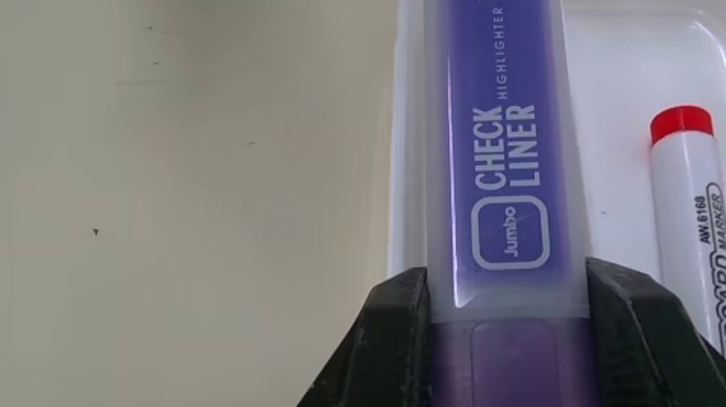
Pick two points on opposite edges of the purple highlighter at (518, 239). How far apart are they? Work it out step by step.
Real span ≈ 2.5 cm
Endpoints: (429, 242), (585, 237)
Apparent span = √((585 - 429)² + (242 - 237)²) = 156 px
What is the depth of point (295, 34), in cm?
16.7
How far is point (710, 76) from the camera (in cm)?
16.4
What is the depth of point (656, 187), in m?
0.146
